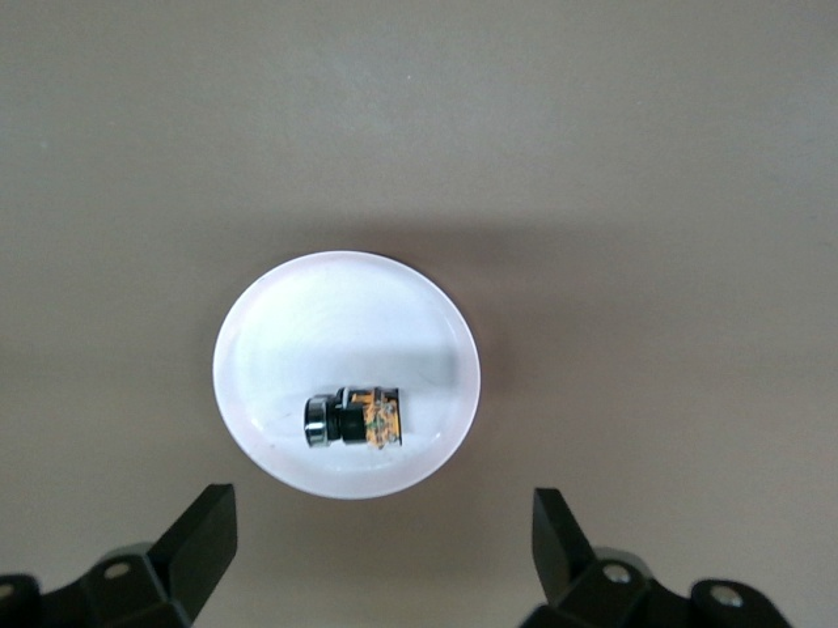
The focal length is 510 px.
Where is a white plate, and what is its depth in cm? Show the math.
Position in the image: (335, 319)
Endpoints: (214, 374), (478, 374)
Size in pixels = 478 - 214 = 264 px
Real size ≈ 18.4 cm
Distance from the camera = focal length · real size / size in pixels = 510 · 18.4 / 264 = 35.5 cm
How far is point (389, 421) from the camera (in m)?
0.350
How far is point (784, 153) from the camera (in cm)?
32.9
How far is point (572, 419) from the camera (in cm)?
37.8
